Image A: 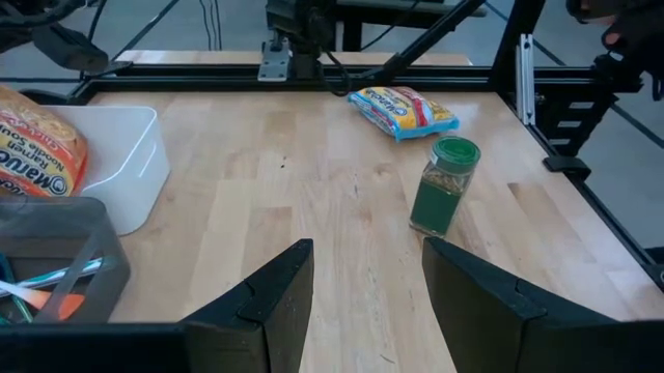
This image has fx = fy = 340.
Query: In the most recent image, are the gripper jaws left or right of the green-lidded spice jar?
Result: left
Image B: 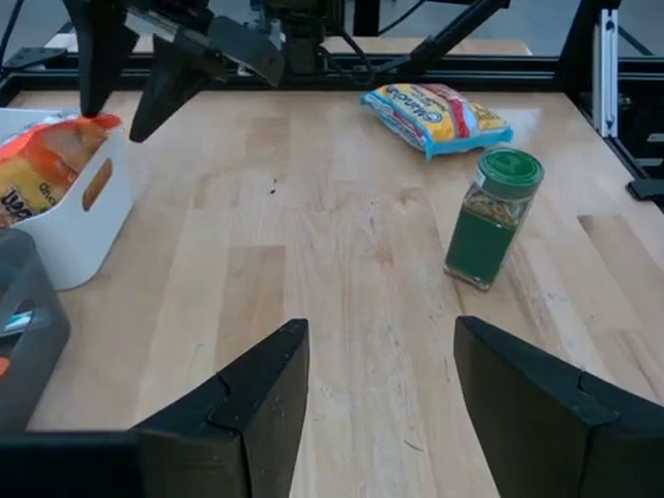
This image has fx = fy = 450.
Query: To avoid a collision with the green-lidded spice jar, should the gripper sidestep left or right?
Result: left
